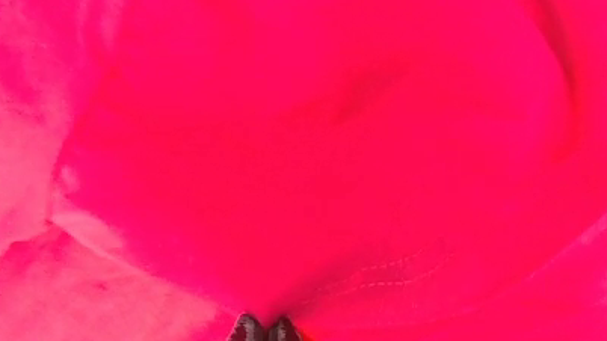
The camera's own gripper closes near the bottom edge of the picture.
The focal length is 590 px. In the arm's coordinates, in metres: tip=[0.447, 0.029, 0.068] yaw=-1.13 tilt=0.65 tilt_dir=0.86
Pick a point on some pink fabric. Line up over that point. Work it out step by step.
Pink fabric: pixel (434, 125)
Where the gripper would land: (298, 290)
Error right in the picture ~ 0.036 m
Error up in the picture ~ 0.048 m
Picture right, in the arm's axes = (cos(yaw), sin(yaw)) = (cos(-1.13), sin(-1.13)) = (0.427, -0.904)
Picture up, in the arm's axes = (-sin(yaw), cos(yaw)) = (0.904, 0.427)
Move = error right * picture right + error up * picture up = 0.036 * (0.427, -0.904) + 0.048 * (0.904, 0.427) = (0.059, -0.012) m
Target = tip + move = (0.447, 0.029) + (0.059, -0.012) = (0.506, 0.017) m
Distance to move = sqrt(0.059**2 + (-0.012)**2) = 0.060 m
Lined up already (within 0.02 m)? 0.060 >= 0.02, so no
